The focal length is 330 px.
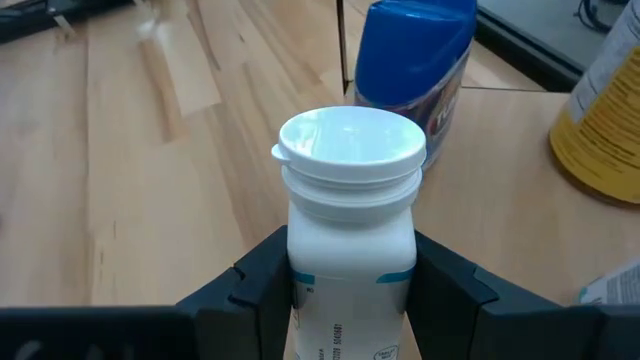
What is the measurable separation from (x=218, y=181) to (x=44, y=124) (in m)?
0.23

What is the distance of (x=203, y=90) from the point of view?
33.7cm

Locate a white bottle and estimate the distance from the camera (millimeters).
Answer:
[349,225], 80 millimeters

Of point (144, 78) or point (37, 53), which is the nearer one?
point (144, 78)

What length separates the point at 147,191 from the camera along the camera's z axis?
268mm

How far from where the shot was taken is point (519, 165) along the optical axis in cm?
18.0

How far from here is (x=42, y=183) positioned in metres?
0.29

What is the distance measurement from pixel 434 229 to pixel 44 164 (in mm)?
350

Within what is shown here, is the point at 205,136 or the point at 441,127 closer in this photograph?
the point at 441,127

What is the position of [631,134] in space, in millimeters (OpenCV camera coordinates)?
(129, -20, 133)

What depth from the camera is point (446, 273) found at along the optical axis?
0.235 feet

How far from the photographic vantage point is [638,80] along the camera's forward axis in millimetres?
122

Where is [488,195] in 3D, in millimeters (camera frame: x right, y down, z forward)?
(91, 7, 173)

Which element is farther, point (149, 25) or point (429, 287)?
point (149, 25)

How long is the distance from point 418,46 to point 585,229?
0.401ft

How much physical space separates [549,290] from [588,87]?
0.09 metres

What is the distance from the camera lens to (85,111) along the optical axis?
0.34 m

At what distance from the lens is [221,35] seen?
0.39 m
